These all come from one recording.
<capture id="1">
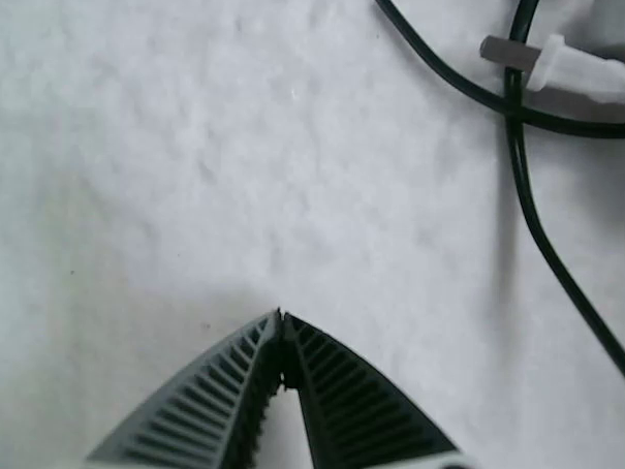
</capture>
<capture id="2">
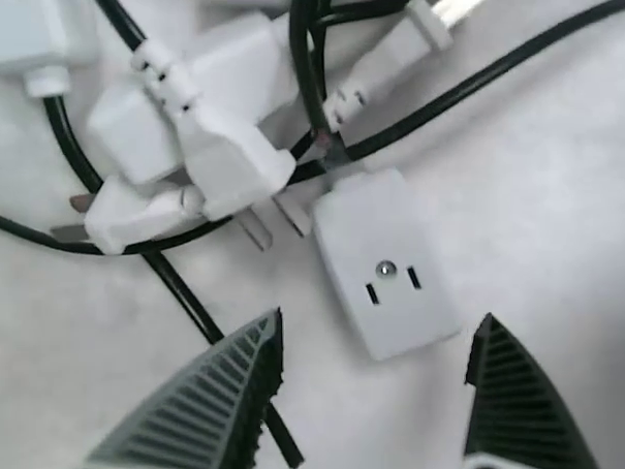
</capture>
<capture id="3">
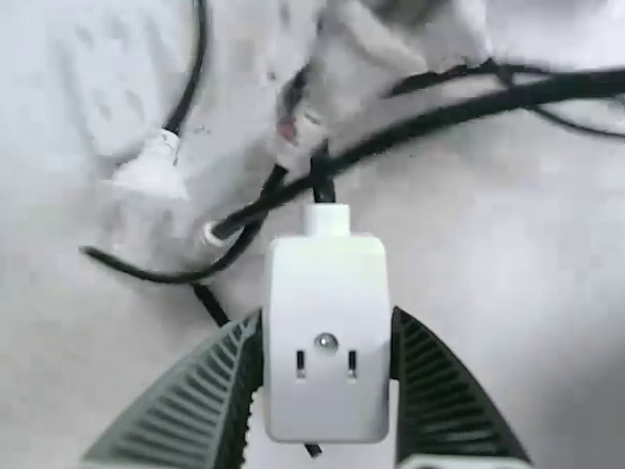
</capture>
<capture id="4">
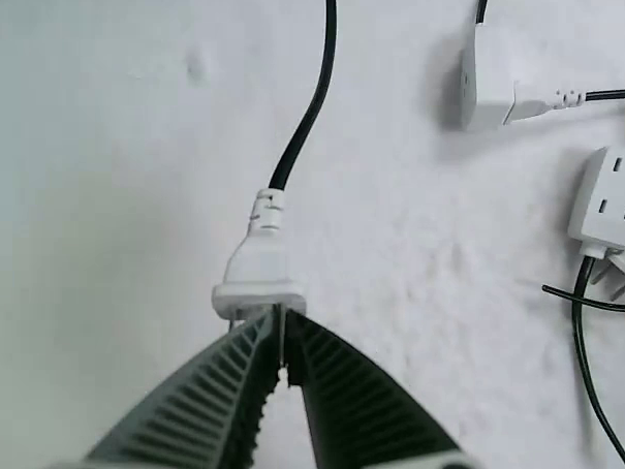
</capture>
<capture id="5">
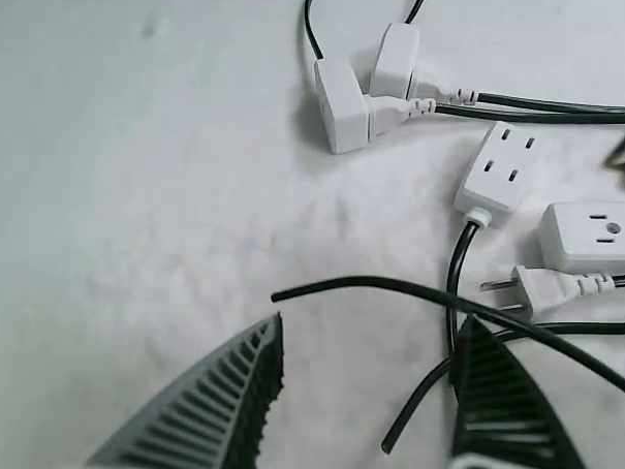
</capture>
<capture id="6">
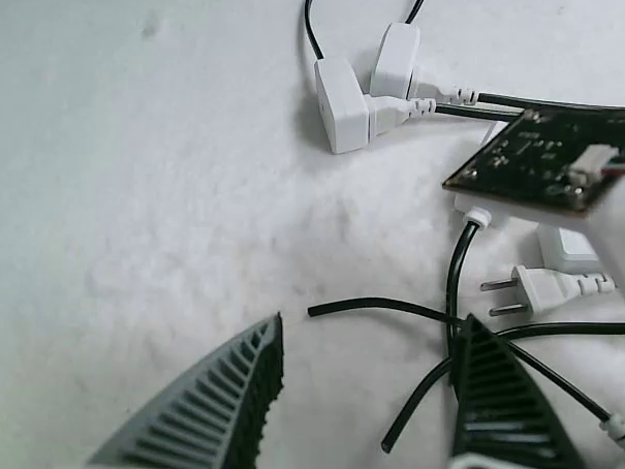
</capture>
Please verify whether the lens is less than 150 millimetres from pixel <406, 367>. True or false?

false

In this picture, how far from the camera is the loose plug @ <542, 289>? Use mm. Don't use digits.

one hundred ninety-eight millimetres

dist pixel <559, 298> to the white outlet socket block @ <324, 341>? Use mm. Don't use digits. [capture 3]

one hundred thirty-two millimetres

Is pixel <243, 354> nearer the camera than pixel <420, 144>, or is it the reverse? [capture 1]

pixel <243, 354>

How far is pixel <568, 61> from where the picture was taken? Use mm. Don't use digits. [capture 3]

one hundred eighty-four millimetres

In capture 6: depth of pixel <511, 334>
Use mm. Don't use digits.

two hundred millimetres

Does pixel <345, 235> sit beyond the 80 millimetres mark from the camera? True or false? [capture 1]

true

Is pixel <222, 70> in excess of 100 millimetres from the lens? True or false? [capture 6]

true

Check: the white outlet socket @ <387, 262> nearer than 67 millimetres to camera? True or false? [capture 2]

false

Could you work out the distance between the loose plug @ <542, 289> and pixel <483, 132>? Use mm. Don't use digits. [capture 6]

one hundred millimetres

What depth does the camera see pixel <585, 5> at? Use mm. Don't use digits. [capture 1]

one hundred forty-five millimetres

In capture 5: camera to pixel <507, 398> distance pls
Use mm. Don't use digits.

ninety-three millimetres

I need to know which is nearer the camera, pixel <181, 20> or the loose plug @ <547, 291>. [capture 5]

the loose plug @ <547, 291>

